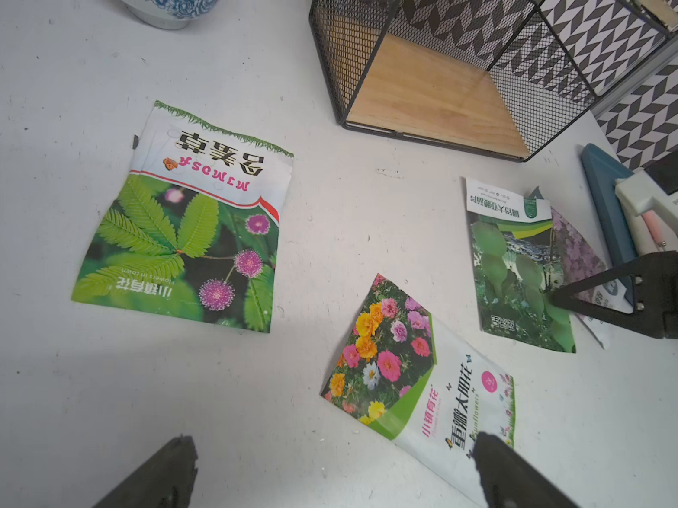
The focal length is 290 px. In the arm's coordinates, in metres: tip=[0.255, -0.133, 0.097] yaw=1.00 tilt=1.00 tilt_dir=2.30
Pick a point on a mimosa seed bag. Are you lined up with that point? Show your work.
Mimosa seed bag: at (187, 233)
Spot straight below the gripper: (256, 433)
Gap right in the image ≈ -0.056 m
Gap up in the image ≈ 0.110 m
Image right, in the arm's axes = (cos(yaw), sin(yaw)) = (cos(1.00), sin(1.00)) = (0.540, 0.841)
Image up, in the arm's axes = (-sin(yaw), cos(yaw)) = (-0.841, 0.540)
Move = gap right · image right + gap up · image up = -0.056 · (0.540, 0.841) + 0.110 · (-0.841, 0.540) = (-0.123, 0.012) m
Target = tip + move = (0.255, -0.133) + (-0.123, 0.012) = (0.132, -0.121) m
Length of the move = √((-0.123)² + 0.012²) = 0.124 m
Lined up (within 0.02 m)? 0.124 ≥ 0.02, so no
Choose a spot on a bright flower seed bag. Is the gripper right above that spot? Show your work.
Bright flower seed bag: at (419, 372)
Spot straight below the gripper: (256, 433)
Gap right in the image ≈ 0.120 m
Gap up in the image ≈ 0.038 m
Image right, in the arm's axes = (cos(yaw), sin(yaw)) = (cos(1.00), sin(1.00)) = (0.540, 0.841)
Image up, in the arm's axes = (-sin(yaw), cos(yaw)) = (-0.841, 0.540)
Move = gap right · image right + gap up · image up = 0.120 · (0.540, 0.841) + 0.038 · (-0.841, 0.540) = (0.033, 0.121) m
Target = tip + move = (0.255, -0.133) + (0.033, 0.121) = (0.288, -0.012) m
Length of the move = √(0.033² + 0.121²) = 0.125 m
Lined up (within 0.02 m)? 0.125 ≥ 0.02, so no
